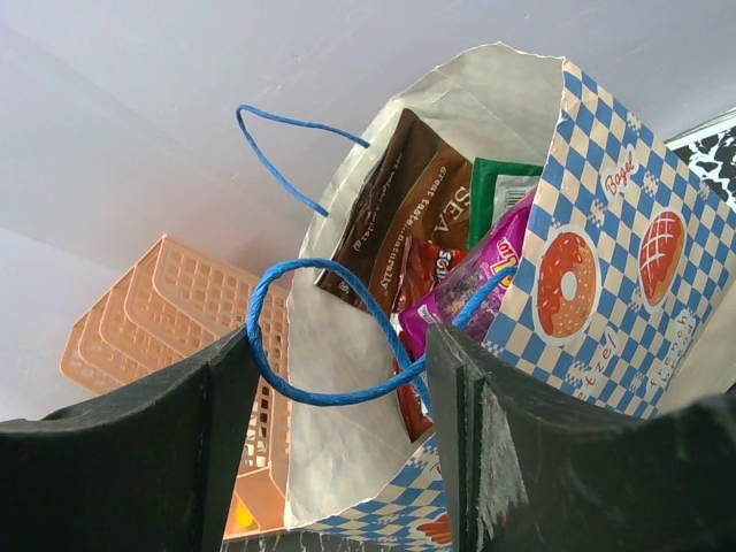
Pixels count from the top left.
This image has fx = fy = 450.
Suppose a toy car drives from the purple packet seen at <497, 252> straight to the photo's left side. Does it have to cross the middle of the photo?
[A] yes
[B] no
[A]
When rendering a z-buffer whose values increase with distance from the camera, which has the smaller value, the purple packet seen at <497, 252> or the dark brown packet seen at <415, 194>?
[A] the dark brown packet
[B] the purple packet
[B]
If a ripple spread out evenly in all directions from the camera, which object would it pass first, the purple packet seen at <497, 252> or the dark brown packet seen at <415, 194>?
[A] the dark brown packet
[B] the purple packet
[B]
